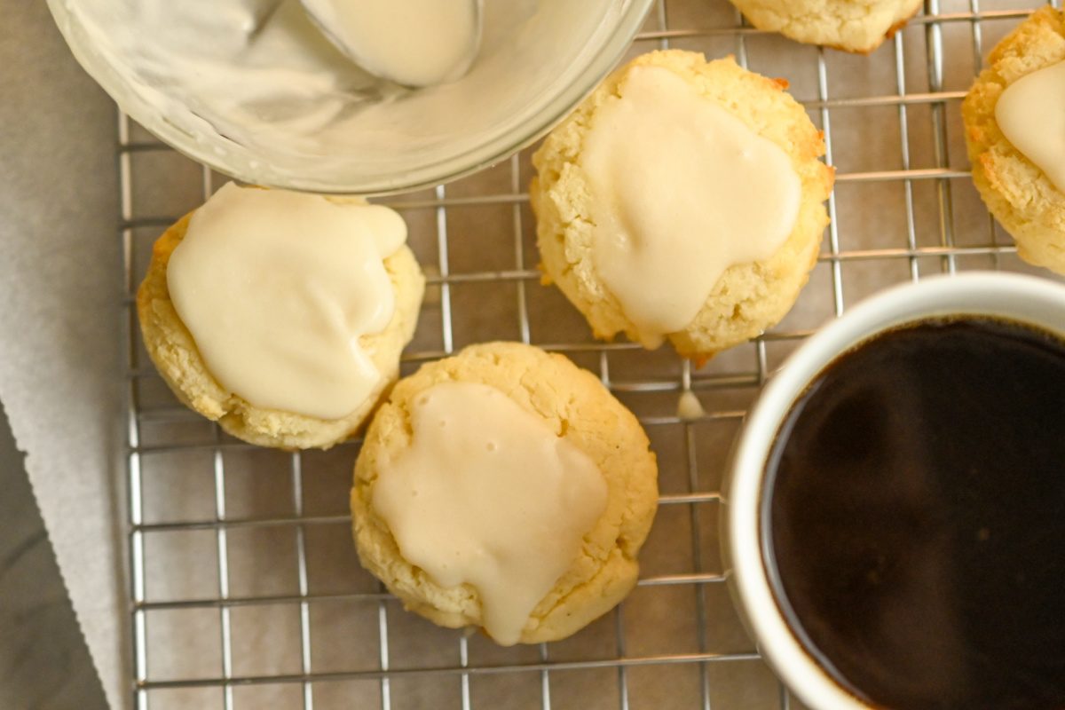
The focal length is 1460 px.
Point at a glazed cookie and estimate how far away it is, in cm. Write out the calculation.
Position in the image: (682, 203)
Edge pixels: (595, 334), (766, 80)
Size in pixels = √((766 − 595)² + (334 − 80)²) = 306 px
Physical size ≈ 6.2 cm
Depth = focal length × physical size / size in pixels = 1460 × 6.2 / 306 = 29.6 cm
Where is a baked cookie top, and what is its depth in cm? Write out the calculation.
Position in the image: (739, 280)
Edge pixels: (537, 235), (831, 176)
Size in pixels = √((831 − 537)² + (235 − 176)²) = 300 px
Physical size ≈ 6.1 cm
Depth = focal length × physical size / size in pixels = 1460 × 6.1 / 300 = 29.7 cm
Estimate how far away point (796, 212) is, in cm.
29.3
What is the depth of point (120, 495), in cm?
32.7
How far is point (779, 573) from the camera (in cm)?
27.3
